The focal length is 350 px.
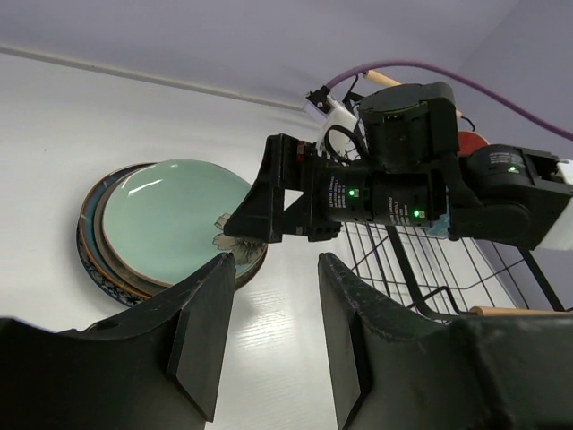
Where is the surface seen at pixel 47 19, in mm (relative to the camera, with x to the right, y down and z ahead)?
(-375, -311, 538)

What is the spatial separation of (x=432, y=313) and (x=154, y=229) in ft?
1.56

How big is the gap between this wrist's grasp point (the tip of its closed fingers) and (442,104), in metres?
0.18

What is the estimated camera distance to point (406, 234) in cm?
71.8

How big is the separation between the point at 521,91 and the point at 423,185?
70.4 centimetres

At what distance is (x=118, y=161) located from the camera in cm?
49.6

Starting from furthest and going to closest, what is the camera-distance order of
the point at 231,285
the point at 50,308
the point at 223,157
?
the point at 223,157, the point at 50,308, the point at 231,285

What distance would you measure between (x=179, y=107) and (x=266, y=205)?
387 millimetres

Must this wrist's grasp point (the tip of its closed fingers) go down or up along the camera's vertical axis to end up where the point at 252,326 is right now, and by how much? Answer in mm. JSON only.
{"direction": "down", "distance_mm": 118}

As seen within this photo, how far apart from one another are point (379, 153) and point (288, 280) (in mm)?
281

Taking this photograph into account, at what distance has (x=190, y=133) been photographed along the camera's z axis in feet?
1.97

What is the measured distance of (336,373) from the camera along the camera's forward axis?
9.9 centimetres

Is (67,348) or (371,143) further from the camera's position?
(371,143)

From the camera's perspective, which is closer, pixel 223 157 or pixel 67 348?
pixel 67 348

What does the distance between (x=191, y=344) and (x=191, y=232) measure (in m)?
0.37

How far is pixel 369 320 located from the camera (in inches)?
2.95

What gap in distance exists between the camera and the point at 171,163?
18.59 inches

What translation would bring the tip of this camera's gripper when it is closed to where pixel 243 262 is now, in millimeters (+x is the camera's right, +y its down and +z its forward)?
(-48, 35, 267)

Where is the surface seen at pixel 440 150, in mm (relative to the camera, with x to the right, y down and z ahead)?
(111, -51, 257)

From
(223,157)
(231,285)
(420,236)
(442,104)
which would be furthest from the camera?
(420,236)

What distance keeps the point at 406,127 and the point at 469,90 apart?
782 mm

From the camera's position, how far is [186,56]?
66.0 cm

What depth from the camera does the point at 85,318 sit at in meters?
0.36

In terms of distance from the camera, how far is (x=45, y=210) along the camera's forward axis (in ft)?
1.33

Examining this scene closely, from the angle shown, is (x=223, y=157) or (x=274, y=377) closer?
(x=274, y=377)

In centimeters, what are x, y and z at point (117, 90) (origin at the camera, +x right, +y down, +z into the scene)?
(-28.7, -21.6, 58.2)

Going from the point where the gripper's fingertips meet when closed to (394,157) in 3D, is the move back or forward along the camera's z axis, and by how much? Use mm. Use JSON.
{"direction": "forward", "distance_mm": 121}
